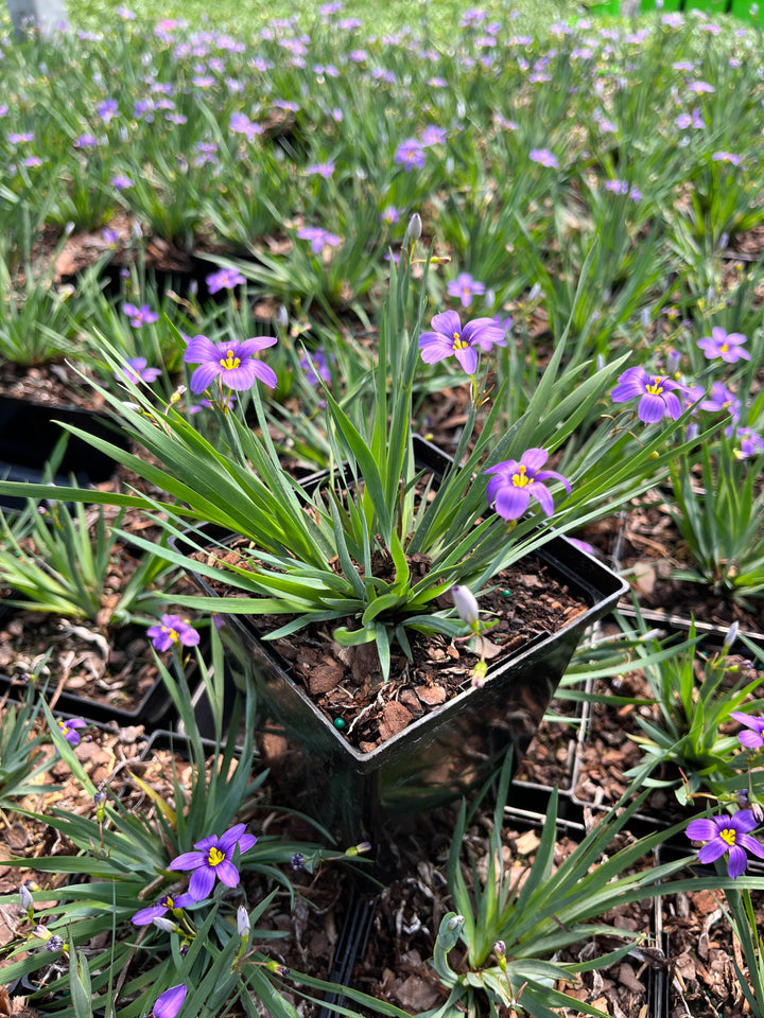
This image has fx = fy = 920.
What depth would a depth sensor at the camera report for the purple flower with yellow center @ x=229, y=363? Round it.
Around 24 cm

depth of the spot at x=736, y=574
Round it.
Around 36 cm

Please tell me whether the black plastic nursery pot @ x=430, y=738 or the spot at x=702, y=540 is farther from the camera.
The spot at x=702, y=540

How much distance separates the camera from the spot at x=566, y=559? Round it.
Around 29 cm

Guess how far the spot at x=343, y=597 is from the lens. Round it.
Around 26 cm

